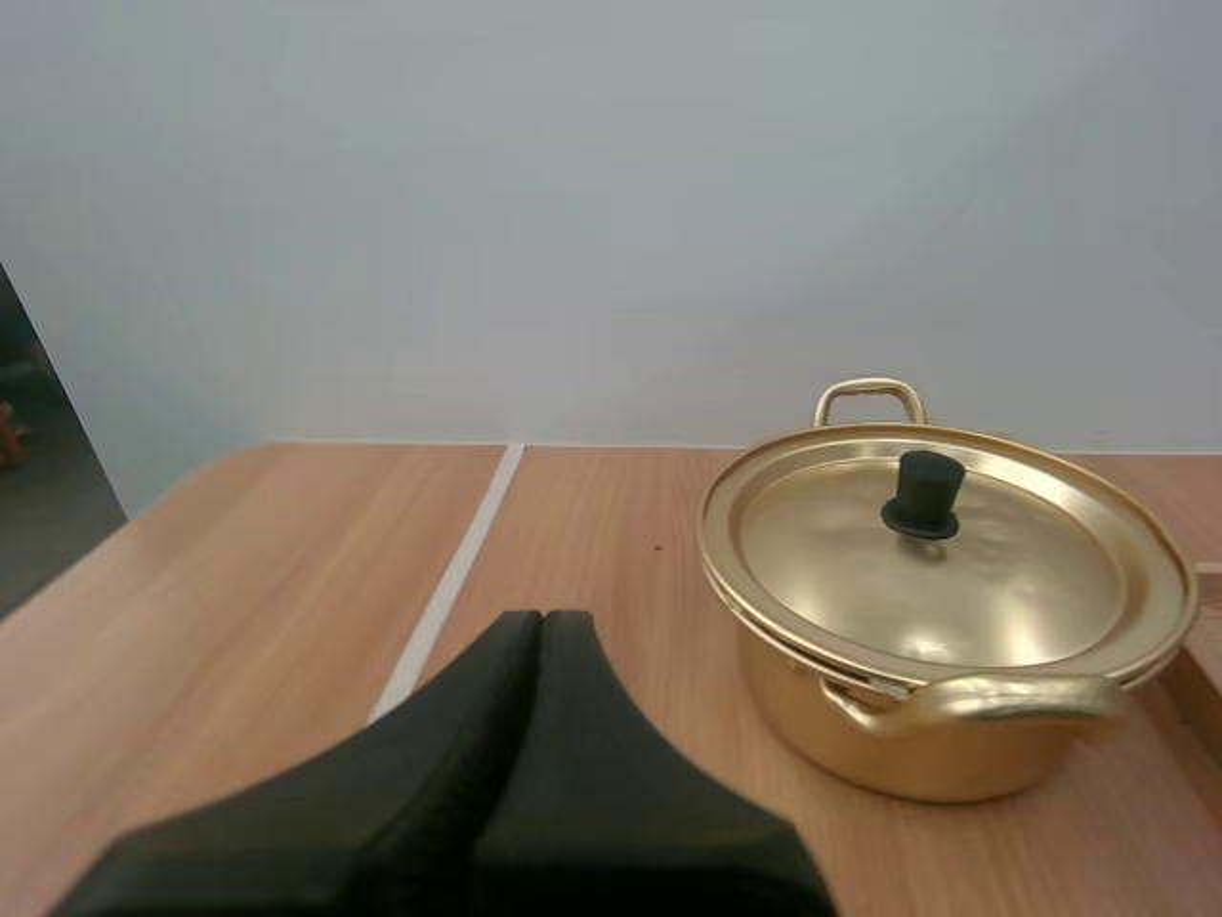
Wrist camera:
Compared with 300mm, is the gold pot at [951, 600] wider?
No.
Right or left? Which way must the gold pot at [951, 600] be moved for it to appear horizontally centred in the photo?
left
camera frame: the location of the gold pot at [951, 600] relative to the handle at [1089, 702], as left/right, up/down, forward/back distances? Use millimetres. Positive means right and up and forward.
(-10, +15, +57)
